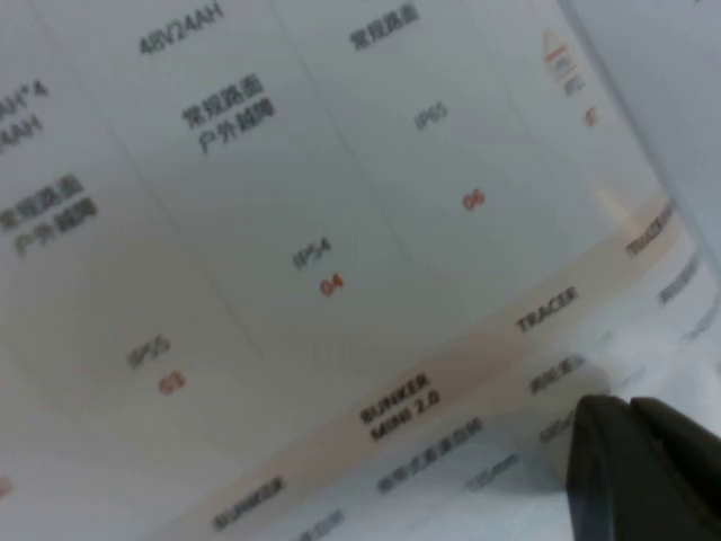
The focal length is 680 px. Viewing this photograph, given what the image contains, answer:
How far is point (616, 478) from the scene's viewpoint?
0.085 metres

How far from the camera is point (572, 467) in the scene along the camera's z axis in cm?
11.3

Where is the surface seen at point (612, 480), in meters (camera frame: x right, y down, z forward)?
(0.032, 0.025, 0.085)

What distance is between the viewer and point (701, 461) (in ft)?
0.291

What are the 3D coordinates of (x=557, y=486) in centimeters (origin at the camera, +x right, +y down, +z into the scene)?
(3.5, 3.7, 12.1)

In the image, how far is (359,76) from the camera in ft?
0.376

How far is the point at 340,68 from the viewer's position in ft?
0.373

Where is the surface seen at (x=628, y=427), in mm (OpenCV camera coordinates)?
(39, 21, 98)

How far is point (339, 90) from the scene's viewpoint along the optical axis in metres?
0.113

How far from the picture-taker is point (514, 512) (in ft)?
0.389

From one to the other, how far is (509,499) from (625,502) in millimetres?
41

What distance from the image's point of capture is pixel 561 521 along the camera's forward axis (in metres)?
0.121

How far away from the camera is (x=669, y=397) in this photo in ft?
0.432
